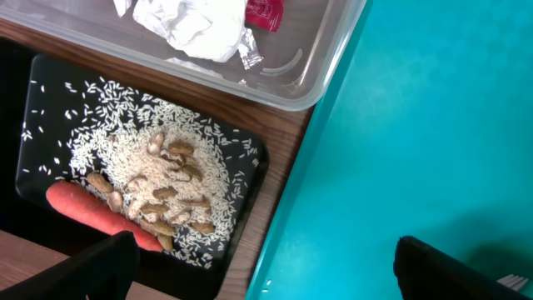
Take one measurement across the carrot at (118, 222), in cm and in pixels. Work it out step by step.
Physical size ≈ 12.4 cm
Opposite edges: (47, 189), (157, 240)
Size in the image = √((157 - 47)² + (240 - 189)²) = 121 px
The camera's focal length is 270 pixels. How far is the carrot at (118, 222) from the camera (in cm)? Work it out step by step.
Distance = focal length × physical size / size in the image = 270 × 12.4 / 121 = 27.7 cm
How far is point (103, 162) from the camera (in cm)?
28.5
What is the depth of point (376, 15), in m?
0.233
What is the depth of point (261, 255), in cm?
29.2
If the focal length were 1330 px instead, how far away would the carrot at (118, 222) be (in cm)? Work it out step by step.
Distance = focal length × physical size / size in the image = 1330 × 12.4 / 121 = 136.3 cm
